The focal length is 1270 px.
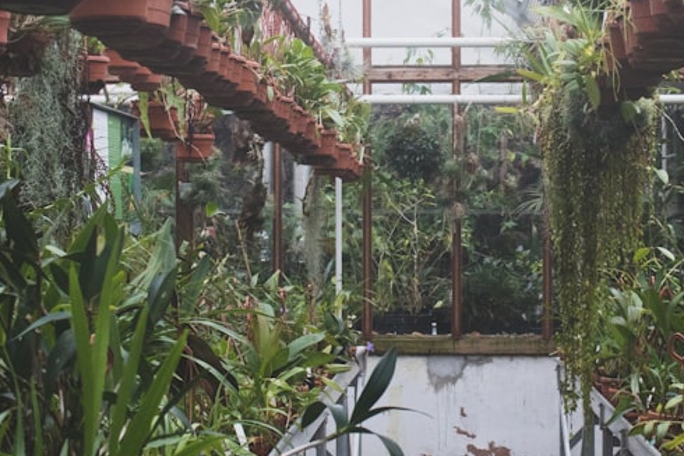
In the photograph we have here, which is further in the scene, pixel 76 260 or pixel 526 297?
pixel 526 297

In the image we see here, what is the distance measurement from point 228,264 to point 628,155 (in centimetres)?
273

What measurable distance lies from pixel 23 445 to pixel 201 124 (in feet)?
14.7

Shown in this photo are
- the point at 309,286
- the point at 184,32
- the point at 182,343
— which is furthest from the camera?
the point at 309,286

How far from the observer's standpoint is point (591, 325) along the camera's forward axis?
483 centimetres

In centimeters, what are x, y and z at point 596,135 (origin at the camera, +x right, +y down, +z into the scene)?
(94, -34, 463)

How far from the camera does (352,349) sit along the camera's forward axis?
274 inches

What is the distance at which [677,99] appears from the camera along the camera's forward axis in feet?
25.9

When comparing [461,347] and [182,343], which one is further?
[461,347]

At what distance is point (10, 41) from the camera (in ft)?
10.7

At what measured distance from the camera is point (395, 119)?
9169mm

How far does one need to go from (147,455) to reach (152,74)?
225 cm

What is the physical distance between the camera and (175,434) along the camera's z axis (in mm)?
2409

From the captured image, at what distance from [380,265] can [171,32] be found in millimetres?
6398

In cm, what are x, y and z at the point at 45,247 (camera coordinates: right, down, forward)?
(-54, 3, 238)

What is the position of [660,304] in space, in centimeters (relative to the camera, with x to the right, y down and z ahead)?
(102, 25, 404)

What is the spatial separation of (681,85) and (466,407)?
2.68 meters

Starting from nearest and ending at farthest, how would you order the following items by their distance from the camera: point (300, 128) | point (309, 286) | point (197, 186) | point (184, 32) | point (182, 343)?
point (182, 343) → point (184, 32) → point (300, 128) → point (309, 286) → point (197, 186)

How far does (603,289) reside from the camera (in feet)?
15.8

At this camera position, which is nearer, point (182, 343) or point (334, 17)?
point (182, 343)

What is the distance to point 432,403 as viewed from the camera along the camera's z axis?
8.86 metres

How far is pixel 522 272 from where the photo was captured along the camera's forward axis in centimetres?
918

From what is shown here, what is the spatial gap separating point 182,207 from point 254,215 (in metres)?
1.54
